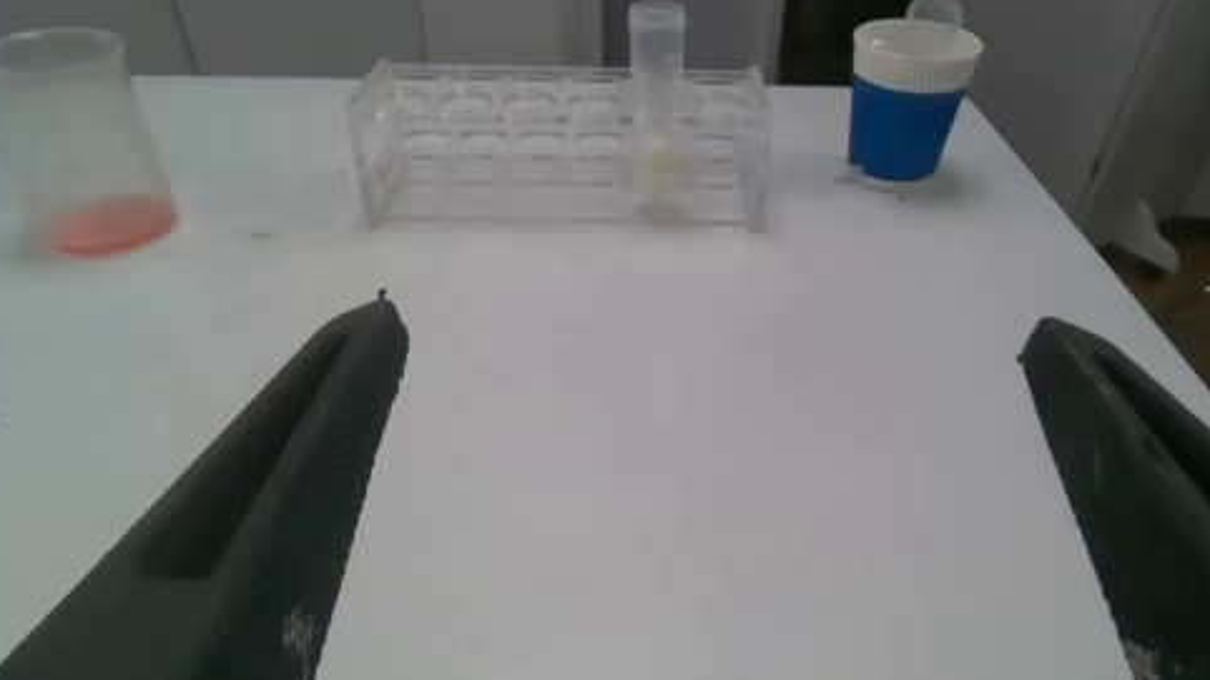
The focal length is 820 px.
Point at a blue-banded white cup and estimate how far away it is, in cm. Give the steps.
Position in the image: (917, 53)
Edge pixels: (911, 180), (919, 20)
Span in pixels = √((919 − 911)² + (180 − 20)²) = 160 px
Actual span ≈ 9.6 cm
Depth = focal length × actual span / span in pixels = 820 × 9.6 / 160 = 49.2 cm
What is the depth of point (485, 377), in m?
0.382
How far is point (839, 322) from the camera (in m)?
0.419
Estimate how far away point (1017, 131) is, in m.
1.564
